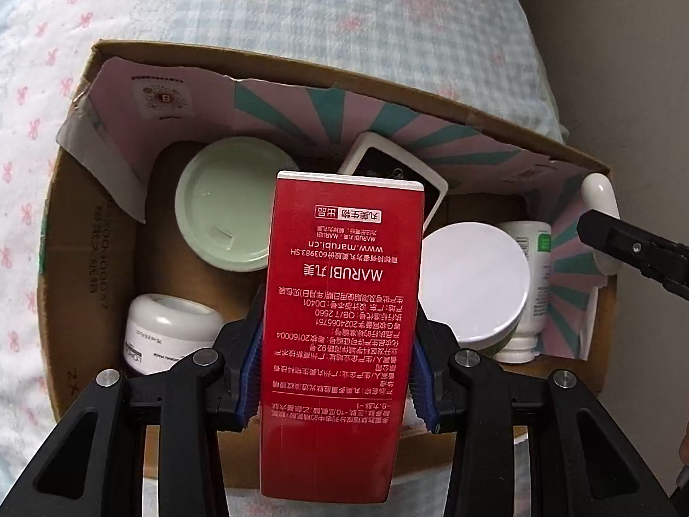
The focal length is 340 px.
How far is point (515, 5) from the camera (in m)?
0.33
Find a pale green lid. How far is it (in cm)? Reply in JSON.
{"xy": [226, 187], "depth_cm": 16.4}
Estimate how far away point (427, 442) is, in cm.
13.2
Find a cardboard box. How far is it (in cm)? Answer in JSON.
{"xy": [101, 258], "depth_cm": 13.1}
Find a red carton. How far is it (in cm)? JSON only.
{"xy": [344, 236], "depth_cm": 8.4}
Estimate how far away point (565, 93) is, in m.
0.47
